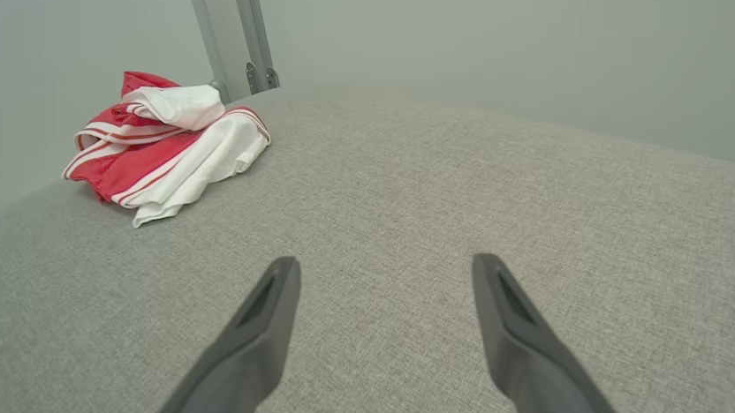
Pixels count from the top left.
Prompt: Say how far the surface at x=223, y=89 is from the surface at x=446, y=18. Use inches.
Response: 21.0 in.

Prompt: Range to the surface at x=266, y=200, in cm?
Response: 32.0 cm.

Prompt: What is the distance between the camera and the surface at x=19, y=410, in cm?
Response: 21.2 cm.

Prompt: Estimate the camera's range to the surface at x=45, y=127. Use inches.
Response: 29.7 in.

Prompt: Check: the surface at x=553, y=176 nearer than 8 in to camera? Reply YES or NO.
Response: NO.

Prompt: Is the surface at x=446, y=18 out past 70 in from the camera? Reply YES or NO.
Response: NO.

